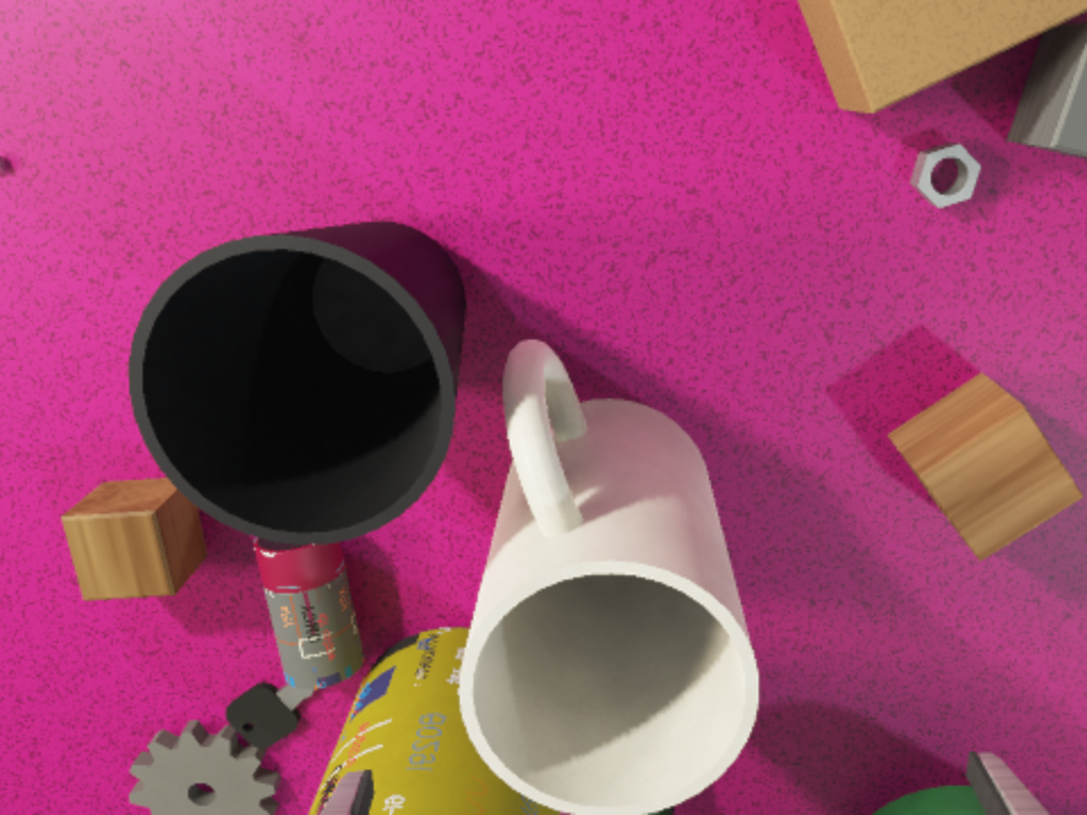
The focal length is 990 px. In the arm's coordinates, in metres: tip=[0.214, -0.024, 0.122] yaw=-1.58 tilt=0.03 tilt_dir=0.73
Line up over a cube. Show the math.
Cube: at (134, 539)
Going straight down, the gripper lands at: (635, 385)
Offset right in the image ~ -0.154 m
Offset up in the image ~ -0.036 m
Image right, in the arm's axes = (cos(yaw), sin(yaw)) = (cos(-1.58), sin(-1.58)) = (-0.009, -1.000)
Image up, in the arm's axes = (-sin(yaw), cos(yaw)) = (1.000, -0.009)
Move = offset right * image right + offset up * image up = -0.154 * (-0.009, -1.000) + (-0.036) * (1.000, -0.009) = (-0.035, 0.154) m
New position = tip + move = (0.214, -0.024) + (-0.035, 0.154) = (0.179, 0.130) m
Length of the move = sqrt((-0.035)**2 + 0.154**2) = 0.158 m
Lined up before moving (within 0.02 m)? 0.158 >= 0.02, so no
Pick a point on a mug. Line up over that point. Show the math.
Mug: at (605, 646)
Going straight down, the gripper lands at: (635, 385)
Offset right in the image ~ -0.011 m
Offset up in the image ~ -0.068 m
Image right, in the arm's axes = (cos(yaw), sin(yaw)) = (cos(-1.58), sin(-1.58)) = (-0.009, -1.000)
Image up, in the arm's axes = (-sin(yaw), cos(yaw)) = (1.000, -0.009)
Move = offset right * image right + offset up * image up = -0.011 * (-0.009, -1.000) + (-0.068) * (1.000, -0.009) = (-0.068, 0.012) m
New position = tip + move = (0.214, -0.024) + (-0.068, 0.012) = (0.146, -0.012) m
Length of the move = sqrt((-0.068)**2 + 0.012**2) = 0.069 m
Lined up before moving (within 0.02 m)? 0.069 >= 0.02, so no
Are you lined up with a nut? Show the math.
Nut: at (961, 184)
Going straight down, the gripper lands at: (635, 385)
Offset right in the image ~ 0.095 m
Offset up in the image ~ 0.062 m
Image right, in the arm's axes = (cos(yaw), sin(yaw)) = (cos(-1.58), sin(-1.58)) = (-0.009, -1.000)
Image up, in the arm's axes = (-sin(yaw), cos(yaw)) = (1.000, -0.009)
Move = offset right * image right + offset up * image up = 0.095 * (-0.009, -1.000) + 0.062 * (1.000, -0.009) = (0.061, -0.096) m
New position = tip + move = (0.214, -0.024) + (0.061, -0.096) = (0.275, -0.120) m
Length of the move = sqrt(0.061**2 + (-0.096)**2) = 0.114 m
Lined up (within 0.02 m)? 0.114 >= 0.02, so no
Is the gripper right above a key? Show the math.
Key: at (266, 714)
Going straight down, the gripper lands at: (635, 385)
Offset right in the image ~ -0.132 m
Offset up in the image ~ -0.117 m
Image right, in the arm's axes = (cos(yaw), sin(yaw)) = (cos(-1.58), sin(-1.58)) = (-0.009, -1.000)
Image up, in the arm's axes = (-sin(yaw), cos(yaw)) = (1.000, -0.009)
Move = offset right * image right + offset up * image up = -0.132 * (-0.009, -1.000) + (-0.117) * (1.000, -0.009) = (-0.116, 0.133) m
New position = tip + move = (0.214, -0.024) + (-0.116, 0.133) = (0.098, 0.109) m
Length of the move = sqrt((-0.116)**2 + 0.133**2) = 0.176 m
Lined up (within 0.02 m)? 0.176 >= 0.02, so no
